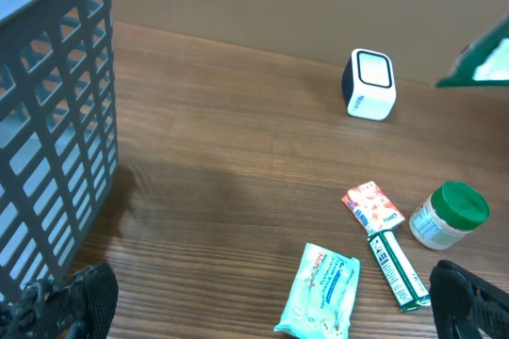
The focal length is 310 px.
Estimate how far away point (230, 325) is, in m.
0.316
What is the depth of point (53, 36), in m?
0.174
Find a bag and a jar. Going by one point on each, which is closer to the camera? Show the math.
Bag: pixel (315, 318), depth ≈ 30.8 cm
Jar: pixel (453, 212), depth ≈ 37.5 cm
Depths: 30.8 < 37.5
Closer: bag
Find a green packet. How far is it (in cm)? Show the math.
Location: (409, 290)
Edges: (385, 278), (411, 265)
Size in the image = √((411 − 385)² + (278 − 265)²) = 29 px
Physical size ≈ 3.4 cm
Depth = focal length × physical size / size in the image = 310 × 3.4 / 29 = 36.3 cm
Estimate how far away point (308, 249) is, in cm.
35.6
